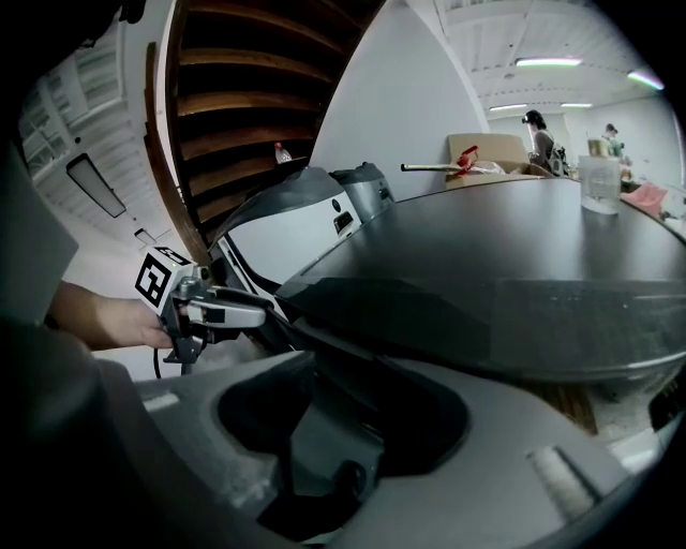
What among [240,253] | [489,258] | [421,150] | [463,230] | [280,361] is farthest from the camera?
[421,150]

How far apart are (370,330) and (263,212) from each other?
45.6 centimetres

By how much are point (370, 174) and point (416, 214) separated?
0.947 m

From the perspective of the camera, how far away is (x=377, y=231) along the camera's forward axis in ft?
0.907

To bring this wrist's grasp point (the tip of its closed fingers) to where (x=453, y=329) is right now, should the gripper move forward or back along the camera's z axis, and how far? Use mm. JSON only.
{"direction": "back", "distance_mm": 23}

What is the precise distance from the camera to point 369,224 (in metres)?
0.361

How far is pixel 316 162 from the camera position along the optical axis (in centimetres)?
154.8

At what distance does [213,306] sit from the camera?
0.171 metres

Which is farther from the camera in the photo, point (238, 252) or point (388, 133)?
point (388, 133)

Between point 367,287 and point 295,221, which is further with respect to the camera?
point 295,221

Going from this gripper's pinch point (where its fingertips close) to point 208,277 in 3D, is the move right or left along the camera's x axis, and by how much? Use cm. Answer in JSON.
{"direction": "left", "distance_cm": 21.4}

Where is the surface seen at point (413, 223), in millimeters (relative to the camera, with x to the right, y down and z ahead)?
(108, -78, 232)

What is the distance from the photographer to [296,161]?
512 mm

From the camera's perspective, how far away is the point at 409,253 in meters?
0.155

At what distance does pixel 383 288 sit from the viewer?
0.131m

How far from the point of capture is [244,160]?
42.78 inches

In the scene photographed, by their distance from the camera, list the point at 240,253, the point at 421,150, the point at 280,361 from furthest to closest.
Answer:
the point at 421,150 → the point at 240,253 → the point at 280,361

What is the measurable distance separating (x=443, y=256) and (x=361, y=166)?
1148 millimetres

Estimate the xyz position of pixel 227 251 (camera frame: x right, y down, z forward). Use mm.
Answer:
(-444, -86, 543)

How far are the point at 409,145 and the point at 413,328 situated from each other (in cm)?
156.2

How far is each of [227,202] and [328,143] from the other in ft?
3.692

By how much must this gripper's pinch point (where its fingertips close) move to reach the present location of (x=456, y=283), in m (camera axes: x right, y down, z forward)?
(0.092, -0.046, 0.001)

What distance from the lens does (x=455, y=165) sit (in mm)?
624

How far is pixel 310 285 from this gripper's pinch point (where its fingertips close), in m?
0.098

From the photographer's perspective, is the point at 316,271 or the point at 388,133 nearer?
the point at 316,271

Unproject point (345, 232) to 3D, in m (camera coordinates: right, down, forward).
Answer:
(0.009, -0.157, 0.598)

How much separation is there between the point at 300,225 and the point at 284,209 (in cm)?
6.5
